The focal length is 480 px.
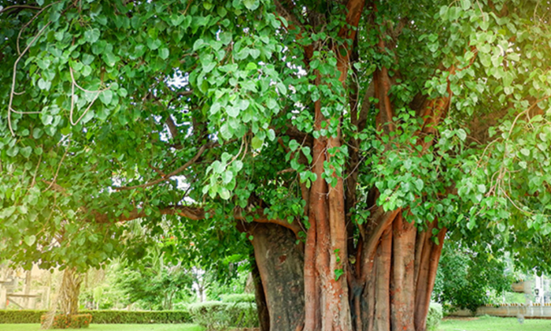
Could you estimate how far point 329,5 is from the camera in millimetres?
6137

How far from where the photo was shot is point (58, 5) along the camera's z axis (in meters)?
3.18

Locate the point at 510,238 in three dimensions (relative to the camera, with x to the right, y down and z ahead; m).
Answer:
(3.69, 1.14, 7.51)

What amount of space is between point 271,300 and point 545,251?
4748mm

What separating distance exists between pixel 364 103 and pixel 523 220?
2.68m

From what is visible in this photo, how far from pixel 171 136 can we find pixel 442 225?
3949mm

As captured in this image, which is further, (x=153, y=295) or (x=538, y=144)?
(x=153, y=295)

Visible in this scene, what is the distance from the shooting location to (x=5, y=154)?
3527 millimetres

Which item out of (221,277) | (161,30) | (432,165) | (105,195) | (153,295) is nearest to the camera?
(161,30)

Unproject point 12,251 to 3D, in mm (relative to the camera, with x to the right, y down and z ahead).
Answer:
(-3162, 1038, 5762)

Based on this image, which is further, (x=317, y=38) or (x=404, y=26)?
(x=404, y=26)

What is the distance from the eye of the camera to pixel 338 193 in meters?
5.88

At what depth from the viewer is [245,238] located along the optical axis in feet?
25.7

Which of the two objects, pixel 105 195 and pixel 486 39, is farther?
pixel 105 195

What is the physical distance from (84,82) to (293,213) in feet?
10.4

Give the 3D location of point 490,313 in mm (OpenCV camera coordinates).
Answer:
(9832, 6741, 21844)

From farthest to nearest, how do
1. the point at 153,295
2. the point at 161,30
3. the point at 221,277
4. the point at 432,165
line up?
the point at 153,295 > the point at 221,277 > the point at 432,165 > the point at 161,30

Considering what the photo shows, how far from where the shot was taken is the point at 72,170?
19.5 ft

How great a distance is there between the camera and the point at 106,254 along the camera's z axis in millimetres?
5801

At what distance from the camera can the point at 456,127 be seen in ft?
19.4

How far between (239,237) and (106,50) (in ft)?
16.1

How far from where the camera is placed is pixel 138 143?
17.1 ft

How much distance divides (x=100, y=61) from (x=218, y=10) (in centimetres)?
91
